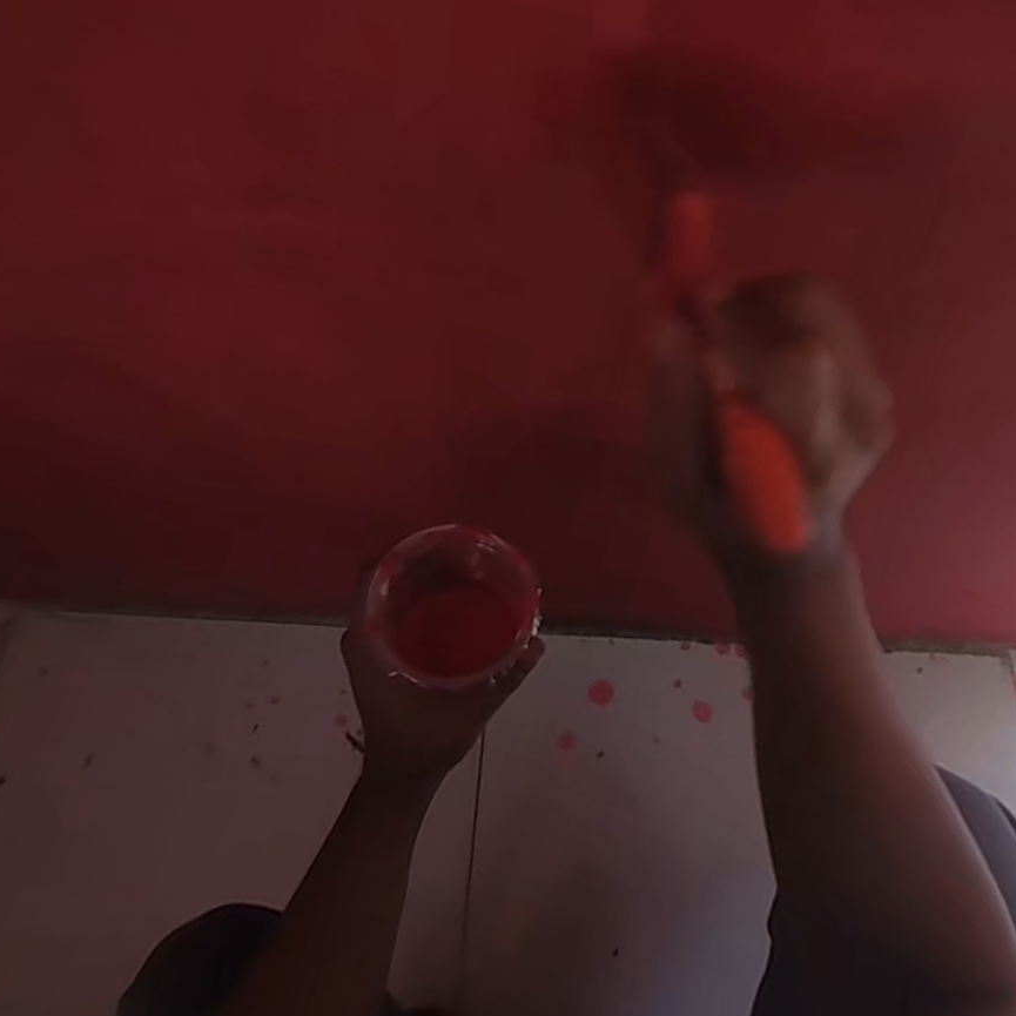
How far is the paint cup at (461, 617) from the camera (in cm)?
45.9
